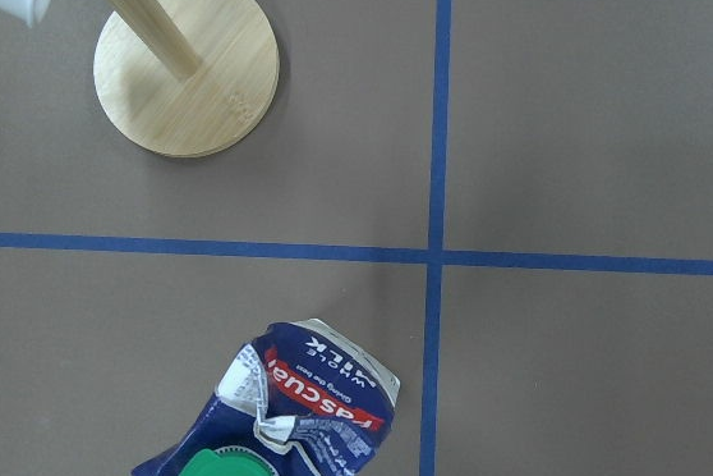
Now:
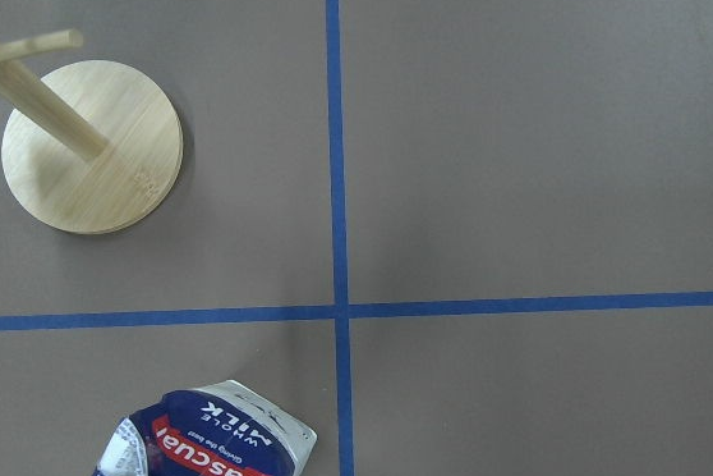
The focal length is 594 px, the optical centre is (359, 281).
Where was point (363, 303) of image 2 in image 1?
[458, 250]
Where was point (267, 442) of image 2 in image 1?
[372, 383]
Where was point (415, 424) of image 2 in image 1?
[505, 380]
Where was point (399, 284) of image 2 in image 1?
[498, 233]
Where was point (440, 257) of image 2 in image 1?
[545, 207]
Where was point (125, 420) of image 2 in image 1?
[247, 346]
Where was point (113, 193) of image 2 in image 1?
[205, 116]
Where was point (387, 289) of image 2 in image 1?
[486, 237]
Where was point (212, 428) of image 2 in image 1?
[319, 363]
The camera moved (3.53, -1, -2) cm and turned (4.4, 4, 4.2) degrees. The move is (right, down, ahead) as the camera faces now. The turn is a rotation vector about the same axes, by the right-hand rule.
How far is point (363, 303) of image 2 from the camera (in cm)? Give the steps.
Same point in image 1: (458, 250)
Lens distortion: small
Corrected for the turn = (458, 250) rotated by (-4.4, -4, -4.2) degrees = (415, 290)
Parallax in x = 415 - 363 = 52 px
Pixels from centre = 415 - 359 = 56 px
Depth = (focal length * move right - pixels from centre * move ahead) / parallax = (594 * 3.53 - 56 * (-2)) / 52 = (2096.82 - (-112)) / 52 = 2208.82 / 52 = 42.5 cm
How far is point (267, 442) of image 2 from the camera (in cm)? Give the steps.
Same point in image 1: (372, 383)
Lens distortion: small
Corrected for the turn = (372, 383) rotated by (-4.4, -4, -4.2) degrees = (340, 431)
Parallax in x = 340 - 267 = 73 px
Pixels from centre = 340 - 359 = -19 px
Depth = (focal length * move right - pixels from centre * move ahead) / parallax = (594 * 3.53 - (-19) * (-2)) / 73 = (2096.82 - 38) / 73 = 2058.82 / 73 = 28.2 cm
